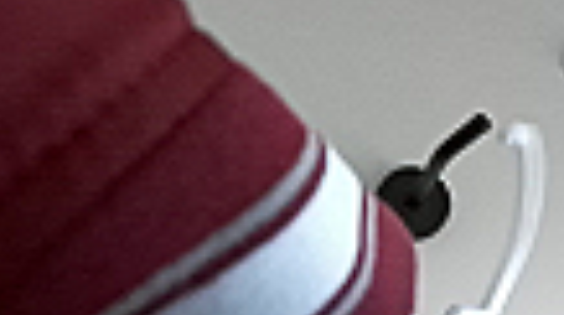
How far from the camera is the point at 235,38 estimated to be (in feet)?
1.060

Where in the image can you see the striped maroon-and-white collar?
[282, 281]

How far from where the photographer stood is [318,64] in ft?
1.069

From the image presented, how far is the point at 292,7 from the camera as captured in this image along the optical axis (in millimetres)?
329

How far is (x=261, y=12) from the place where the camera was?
327 mm
